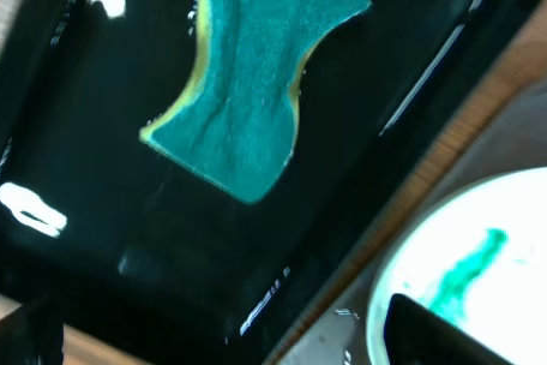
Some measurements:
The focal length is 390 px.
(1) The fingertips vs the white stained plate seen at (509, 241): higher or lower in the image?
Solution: lower
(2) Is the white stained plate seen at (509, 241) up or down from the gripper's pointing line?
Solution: down
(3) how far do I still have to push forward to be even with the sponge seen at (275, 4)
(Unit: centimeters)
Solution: 11.1 centimeters
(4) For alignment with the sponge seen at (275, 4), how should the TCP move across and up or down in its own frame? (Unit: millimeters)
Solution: right 22 millimeters; up 66 millimeters
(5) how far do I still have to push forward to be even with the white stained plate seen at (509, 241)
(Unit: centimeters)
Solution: 12.4 centimeters
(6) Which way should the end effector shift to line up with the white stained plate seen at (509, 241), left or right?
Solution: right
